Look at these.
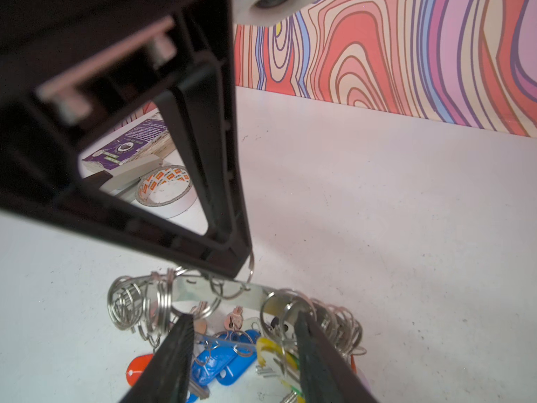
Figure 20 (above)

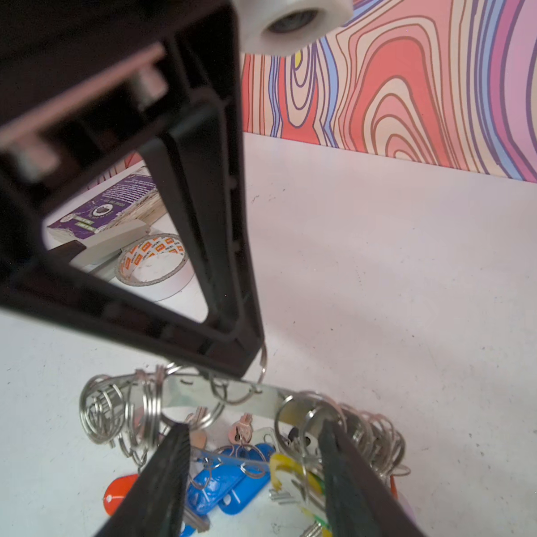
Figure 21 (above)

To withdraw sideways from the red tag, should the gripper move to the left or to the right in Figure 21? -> right
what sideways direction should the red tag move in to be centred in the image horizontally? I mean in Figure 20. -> right
